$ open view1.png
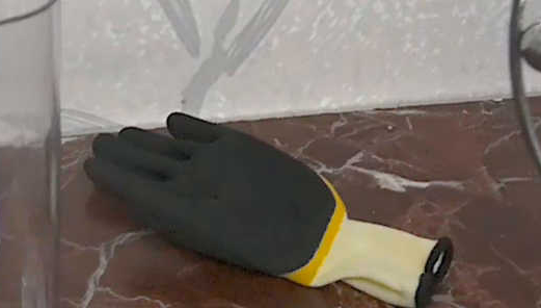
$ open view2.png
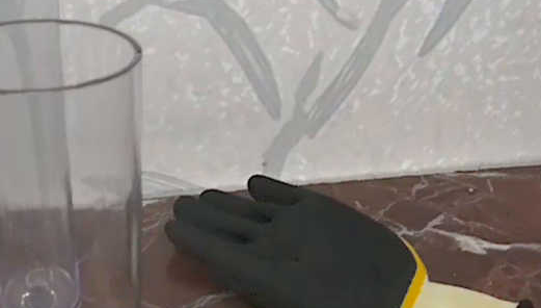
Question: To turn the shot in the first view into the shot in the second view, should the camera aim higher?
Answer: Yes.

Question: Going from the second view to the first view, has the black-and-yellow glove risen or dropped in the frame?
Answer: Risen.

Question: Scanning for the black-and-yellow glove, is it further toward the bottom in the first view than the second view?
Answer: No.

